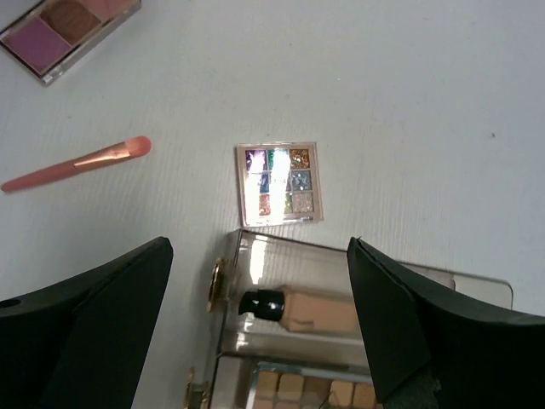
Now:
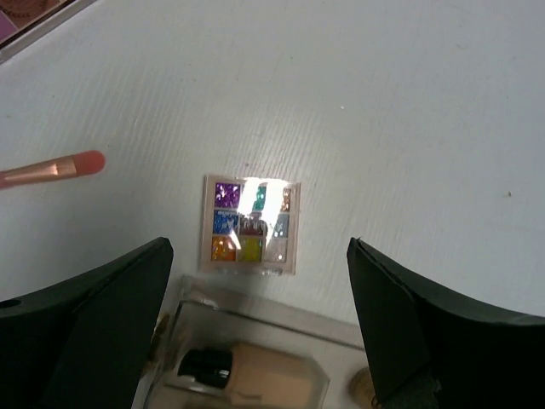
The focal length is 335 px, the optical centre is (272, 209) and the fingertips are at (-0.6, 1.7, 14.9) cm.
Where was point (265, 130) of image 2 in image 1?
[279, 105]
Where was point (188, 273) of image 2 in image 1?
[233, 228]
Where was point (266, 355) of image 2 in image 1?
[311, 292]
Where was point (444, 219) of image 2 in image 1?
[440, 163]
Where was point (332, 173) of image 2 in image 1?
[340, 133]
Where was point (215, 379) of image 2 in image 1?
[272, 312]
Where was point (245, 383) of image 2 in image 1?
[298, 312]
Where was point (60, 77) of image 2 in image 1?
[107, 81]
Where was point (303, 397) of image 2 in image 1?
[348, 321]
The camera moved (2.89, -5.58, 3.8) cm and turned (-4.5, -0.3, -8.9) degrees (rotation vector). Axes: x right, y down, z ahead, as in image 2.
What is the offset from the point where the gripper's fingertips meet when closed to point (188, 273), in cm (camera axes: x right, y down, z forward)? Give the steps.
Match in image 1: (233, 228)
Lens distortion: small
Without the rotation = (233, 228) rotated by (4.5, 0.3, 8.9) degrees = (234, 196)
Shift in y = 196 − 273 = -77 px
Pixels from centre = 196 − 209 = -13 px
Depth = (focal length × move down − pixels from centre × move ahead) ÷ shift = (335 × (-5.58) − (-13) × 3.8) ÷ (-77) = (-1869.3 − (-49.4)) ÷ (-77) = -1819.9 ÷ (-77) = 23.6 cm
Right of the camera = (x − centre x) × depth ÷ focal length = (188 − 272) × 23.6 ÷ 335 = -5.9 cm
Down from the camera = (y − centre y) × depth ÷ focal length = (273 − 209) × 23.6 ÷ 335 = 4.5 cm
From the fingertips = (right, down, depth) − fingertips = (-5.9, 4.5, 23.6) − (-0.6, 1.7, 14.9) = (-5.3, 2.8, 8.7) cm
Is that point where the fingertips would close? no
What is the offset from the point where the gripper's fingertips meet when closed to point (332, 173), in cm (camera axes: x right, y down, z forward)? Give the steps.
Match in image 1: (340, 133)
Lens distortion: small
Without the rotation = (340, 133) rotated by (4.5, 0.3, 8.9) degrees = (356, 117)
Shift in y = 117 − 173 = -56 px
Pixels from centre = 117 − 209 = -92 px
Depth = (focal length × move down − pixels from centre × move ahead) ÷ shift = (335 × (-5.58) − (-92) × 3.8) ÷ (-56) = (-1869.3 − (-349.6)) ÷ (-56) = -1519.7 ÷ (-56) = 27.1 cm
Right of the camera = (x − centre x) × depth ÷ focal length = (332 − 272) × 27.1 ÷ 335 = 4.9 cm
Down from the camera = (y − centre y) × depth ÷ focal length = (173 − 209) × 27.1 ÷ 335 = -2.9 cm
From the fingertips = (right, down, depth) − fingertips = (4.9, -2.9, 27.1) − (-0.6, 1.7, 14.9) = (5.5, -4.6, 12.2) cm
Is that point where the fingertips would close? no
